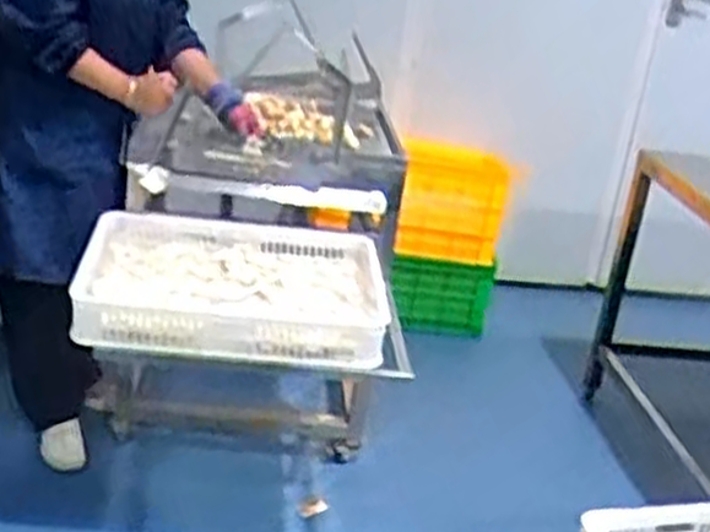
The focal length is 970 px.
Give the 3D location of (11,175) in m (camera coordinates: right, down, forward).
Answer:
(-0.717, -0.188, 2.006)

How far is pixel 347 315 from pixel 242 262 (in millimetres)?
260

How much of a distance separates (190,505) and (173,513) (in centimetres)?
4.3

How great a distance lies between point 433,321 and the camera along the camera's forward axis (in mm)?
2916

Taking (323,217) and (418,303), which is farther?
(418,303)

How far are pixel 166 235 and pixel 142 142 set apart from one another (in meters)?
0.209

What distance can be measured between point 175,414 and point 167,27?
34.60 inches

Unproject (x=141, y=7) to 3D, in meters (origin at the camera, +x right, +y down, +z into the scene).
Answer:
(-0.421, -0.509, 1.904)

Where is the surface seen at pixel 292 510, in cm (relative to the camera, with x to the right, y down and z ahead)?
(-14.4, 56.4, 224.0)

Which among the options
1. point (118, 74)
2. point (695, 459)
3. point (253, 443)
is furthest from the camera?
point (695, 459)

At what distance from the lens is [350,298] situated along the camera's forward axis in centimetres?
196.5

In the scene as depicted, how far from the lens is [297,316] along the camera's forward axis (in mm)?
1855

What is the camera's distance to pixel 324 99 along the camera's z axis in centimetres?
236.2

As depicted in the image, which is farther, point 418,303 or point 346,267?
point 418,303

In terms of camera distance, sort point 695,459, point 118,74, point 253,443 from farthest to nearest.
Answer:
point 695,459 > point 253,443 > point 118,74

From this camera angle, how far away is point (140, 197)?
2057 mm

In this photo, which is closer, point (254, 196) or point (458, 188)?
point (254, 196)

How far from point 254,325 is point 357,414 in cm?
62.9

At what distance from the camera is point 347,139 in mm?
2089

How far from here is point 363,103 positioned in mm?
2410

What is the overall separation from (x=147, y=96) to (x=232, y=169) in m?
0.234

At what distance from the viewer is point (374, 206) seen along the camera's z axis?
208.8 cm

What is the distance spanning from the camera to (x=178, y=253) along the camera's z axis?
6.717 feet
